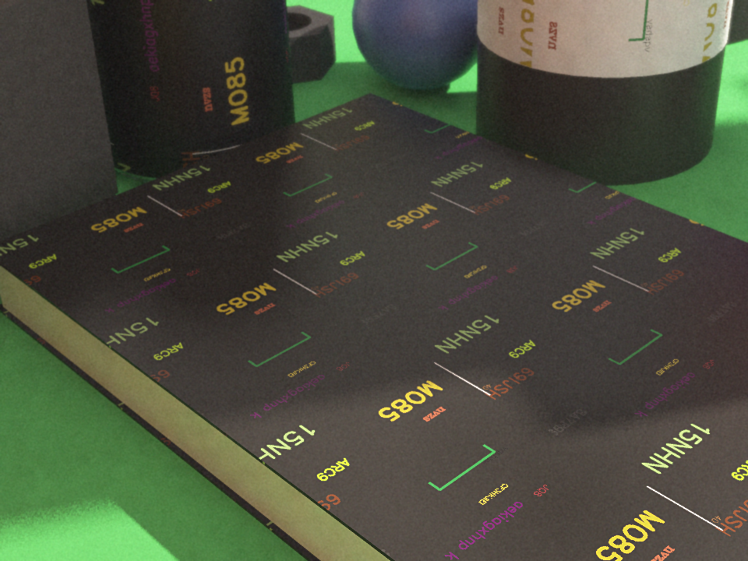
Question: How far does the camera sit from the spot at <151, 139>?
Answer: 15.6 inches

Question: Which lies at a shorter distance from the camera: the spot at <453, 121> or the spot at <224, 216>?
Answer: the spot at <224, 216>

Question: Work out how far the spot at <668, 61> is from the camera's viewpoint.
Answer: 14.9 inches

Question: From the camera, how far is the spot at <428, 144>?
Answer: 15.1 inches

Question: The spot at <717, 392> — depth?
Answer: 10.6 inches

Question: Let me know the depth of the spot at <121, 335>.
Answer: 11.6 inches

